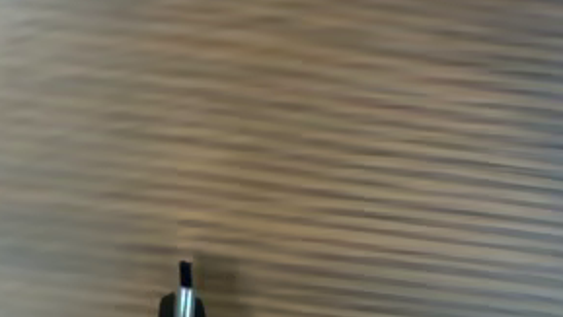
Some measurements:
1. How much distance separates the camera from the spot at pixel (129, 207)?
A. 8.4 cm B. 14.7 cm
A. 8.4 cm
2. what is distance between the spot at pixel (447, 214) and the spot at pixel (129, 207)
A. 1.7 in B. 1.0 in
A. 1.7 in
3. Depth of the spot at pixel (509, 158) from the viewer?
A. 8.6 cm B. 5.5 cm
A. 8.6 cm
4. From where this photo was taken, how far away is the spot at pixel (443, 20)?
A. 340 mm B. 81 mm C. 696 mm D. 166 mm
B. 81 mm
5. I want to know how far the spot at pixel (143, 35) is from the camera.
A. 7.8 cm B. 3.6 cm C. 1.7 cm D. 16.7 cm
A. 7.8 cm
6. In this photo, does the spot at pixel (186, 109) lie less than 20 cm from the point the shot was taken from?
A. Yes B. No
A. Yes
